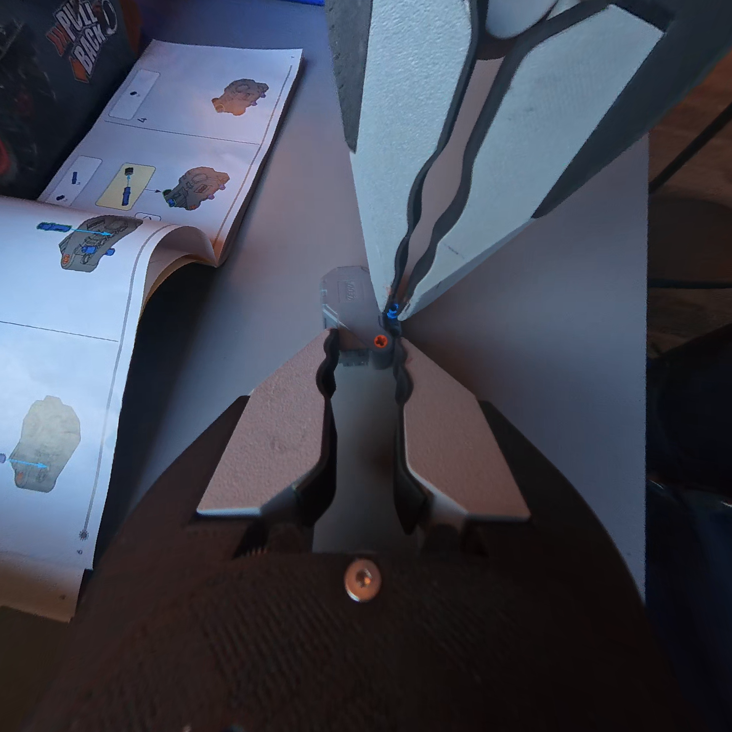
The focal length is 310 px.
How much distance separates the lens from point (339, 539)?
139 millimetres

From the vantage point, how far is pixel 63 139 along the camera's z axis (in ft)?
0.66

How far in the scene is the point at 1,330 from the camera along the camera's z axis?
134 millimetres

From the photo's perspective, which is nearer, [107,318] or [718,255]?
[107,318]

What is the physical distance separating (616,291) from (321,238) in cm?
18.0

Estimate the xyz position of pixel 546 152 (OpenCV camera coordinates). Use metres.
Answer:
(0.048, -0.057, 0.082)

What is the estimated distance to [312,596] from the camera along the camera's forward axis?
0.05 metres

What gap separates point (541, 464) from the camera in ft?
0.24

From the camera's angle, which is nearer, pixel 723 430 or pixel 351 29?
pixel 351 29

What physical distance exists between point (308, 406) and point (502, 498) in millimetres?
55

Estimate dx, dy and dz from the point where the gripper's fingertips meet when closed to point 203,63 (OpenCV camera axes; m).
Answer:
(-0.127, -0.222, 0.088)

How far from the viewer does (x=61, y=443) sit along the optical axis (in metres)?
0.13

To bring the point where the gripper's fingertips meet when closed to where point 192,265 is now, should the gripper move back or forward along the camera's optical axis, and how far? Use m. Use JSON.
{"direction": "forward", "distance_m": 0.031}

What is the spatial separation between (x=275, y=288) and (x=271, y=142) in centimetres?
11.7

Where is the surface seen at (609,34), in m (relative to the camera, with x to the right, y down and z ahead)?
(0.052, -0.071, 0.065)

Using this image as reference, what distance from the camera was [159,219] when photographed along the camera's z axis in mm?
190

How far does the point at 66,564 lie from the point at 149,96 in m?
0.30

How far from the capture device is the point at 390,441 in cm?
15.3

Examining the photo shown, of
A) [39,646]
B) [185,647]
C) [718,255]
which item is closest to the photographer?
[185,647]

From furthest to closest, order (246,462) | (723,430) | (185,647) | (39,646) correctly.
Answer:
(723,430), (39,646), (246,462), (185,647)

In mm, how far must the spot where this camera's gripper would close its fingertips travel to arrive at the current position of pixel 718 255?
359

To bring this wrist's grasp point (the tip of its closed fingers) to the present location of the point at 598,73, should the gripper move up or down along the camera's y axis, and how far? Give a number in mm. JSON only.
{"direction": "up", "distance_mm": 52}

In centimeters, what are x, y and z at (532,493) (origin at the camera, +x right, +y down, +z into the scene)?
(3.6, 2.8, 6.7)

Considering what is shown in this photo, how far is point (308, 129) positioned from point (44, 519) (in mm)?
270

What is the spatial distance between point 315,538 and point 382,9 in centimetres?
17.7

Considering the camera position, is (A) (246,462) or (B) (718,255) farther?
(B) (718,255)

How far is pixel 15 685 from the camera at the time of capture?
121 millimetres
